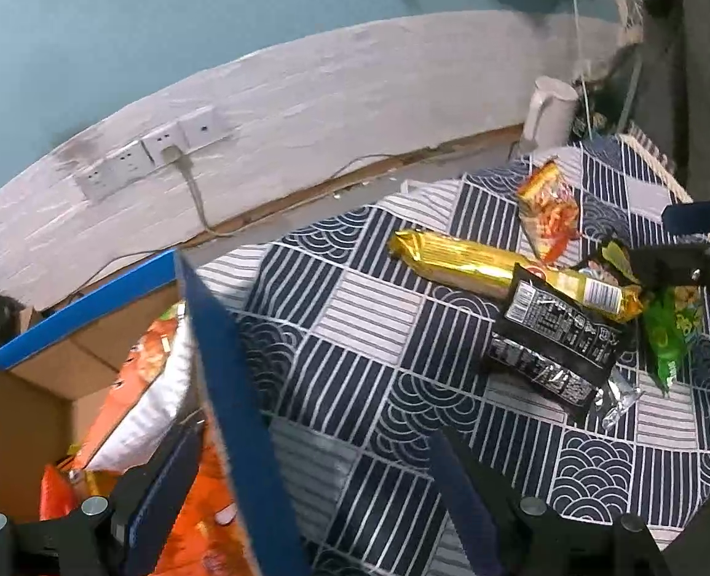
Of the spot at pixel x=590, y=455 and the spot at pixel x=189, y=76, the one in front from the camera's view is the spot at pixel x=590, y=455.
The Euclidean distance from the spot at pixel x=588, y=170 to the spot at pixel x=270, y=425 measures 18.7 inches.
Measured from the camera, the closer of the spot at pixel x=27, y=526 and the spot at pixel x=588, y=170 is the spot at pixel x=27, y=526.
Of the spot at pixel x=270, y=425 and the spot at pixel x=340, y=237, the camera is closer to the spot at pixel x=270, y=425.
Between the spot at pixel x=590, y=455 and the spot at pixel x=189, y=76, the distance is 32.0 inches.
